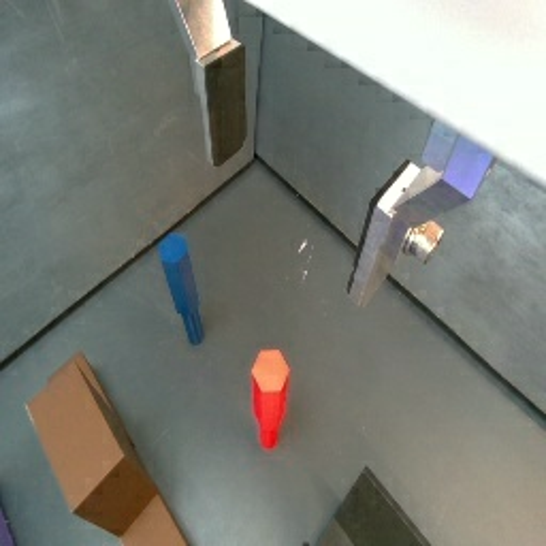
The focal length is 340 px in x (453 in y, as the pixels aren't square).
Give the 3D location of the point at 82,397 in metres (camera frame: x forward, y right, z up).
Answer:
(0.192, -0.107, -0.053)

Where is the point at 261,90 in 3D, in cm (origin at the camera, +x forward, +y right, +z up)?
(43.9, -0.7, 18.3)

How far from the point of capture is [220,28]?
14.1cm

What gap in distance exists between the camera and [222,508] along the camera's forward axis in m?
0.255

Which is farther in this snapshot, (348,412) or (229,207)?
(229,207)

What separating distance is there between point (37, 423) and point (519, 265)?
1.203 ft

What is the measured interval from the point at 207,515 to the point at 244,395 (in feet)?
0.250

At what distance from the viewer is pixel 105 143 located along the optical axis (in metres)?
0.341

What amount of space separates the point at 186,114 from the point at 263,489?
307 mm

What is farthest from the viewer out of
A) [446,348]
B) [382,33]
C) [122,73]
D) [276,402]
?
[122,73]

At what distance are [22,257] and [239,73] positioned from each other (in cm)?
27.0

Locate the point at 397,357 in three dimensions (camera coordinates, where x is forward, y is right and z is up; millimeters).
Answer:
(314, 124, -58)

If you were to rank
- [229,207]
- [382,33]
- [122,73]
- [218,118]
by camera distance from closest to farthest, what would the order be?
[382,33]
[218,118]
[122,73]
[229,207]

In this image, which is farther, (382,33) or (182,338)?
(182,338)

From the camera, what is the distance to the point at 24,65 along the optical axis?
0.993ft

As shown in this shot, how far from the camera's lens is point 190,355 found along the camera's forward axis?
315 millimetres

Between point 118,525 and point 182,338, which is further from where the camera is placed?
point 182,338

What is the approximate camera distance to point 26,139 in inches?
12.04

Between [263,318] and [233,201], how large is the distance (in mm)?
132

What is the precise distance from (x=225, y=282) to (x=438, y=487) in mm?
235

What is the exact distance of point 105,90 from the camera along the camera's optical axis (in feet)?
1.110

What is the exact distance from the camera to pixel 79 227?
332 mm

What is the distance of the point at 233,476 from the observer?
0.872 ft
